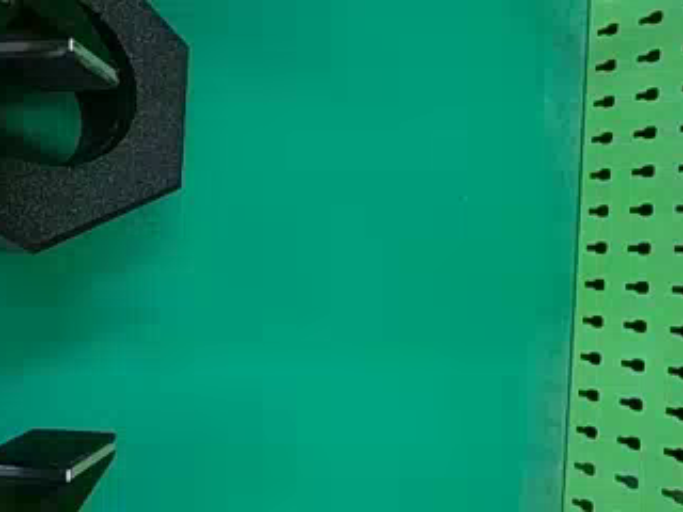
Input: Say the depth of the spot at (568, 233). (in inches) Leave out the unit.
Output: 24.7
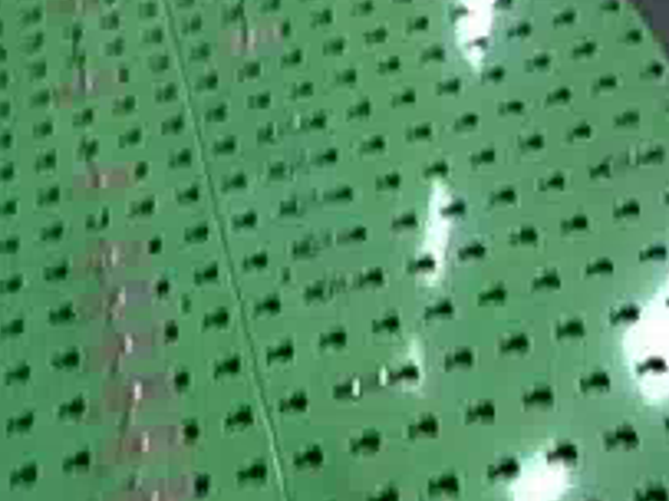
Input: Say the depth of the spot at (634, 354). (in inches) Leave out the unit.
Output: 24.9
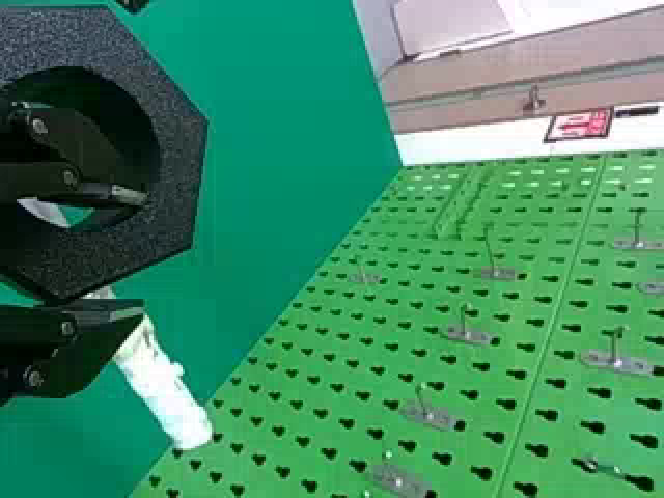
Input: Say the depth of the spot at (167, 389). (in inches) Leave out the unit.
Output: 15.2
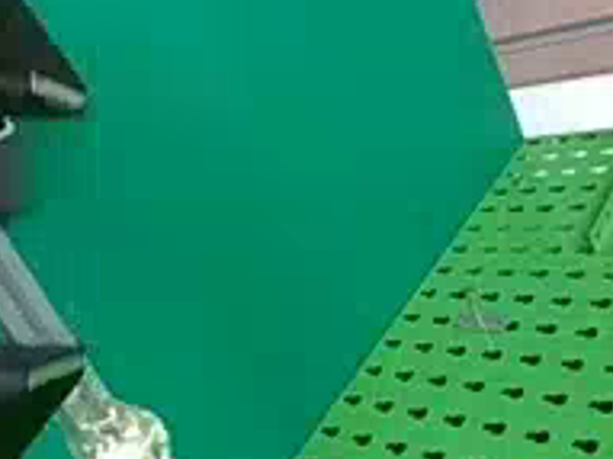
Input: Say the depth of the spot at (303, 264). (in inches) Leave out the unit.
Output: 32.9
